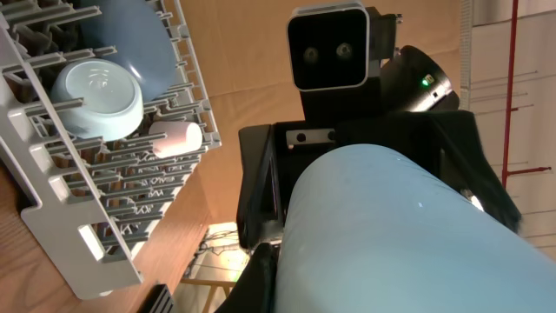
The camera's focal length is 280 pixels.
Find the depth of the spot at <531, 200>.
roughly 324.6 centimeters
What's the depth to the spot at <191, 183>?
roughly 82.0 centimeters
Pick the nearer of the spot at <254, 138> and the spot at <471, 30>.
the spot at <254, 138>
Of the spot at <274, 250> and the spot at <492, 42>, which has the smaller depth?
the spot at <274, 250>
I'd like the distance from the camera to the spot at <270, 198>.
roughly 16.2 centimeters
